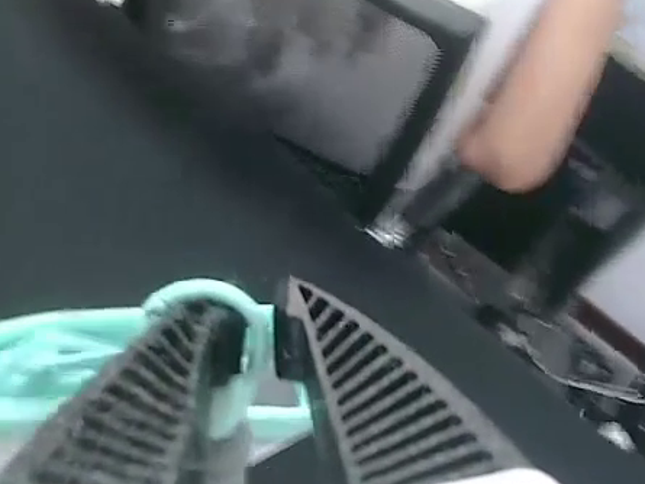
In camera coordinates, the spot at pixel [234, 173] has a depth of 21.6 inches.
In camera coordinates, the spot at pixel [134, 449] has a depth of 3.4 inches.
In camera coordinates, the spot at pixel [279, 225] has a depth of 20.7 inches.
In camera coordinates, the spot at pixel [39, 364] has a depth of 5.7 inches.
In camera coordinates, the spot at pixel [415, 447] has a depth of 3.5 inches.
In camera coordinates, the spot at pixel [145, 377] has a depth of 3.9 inches.
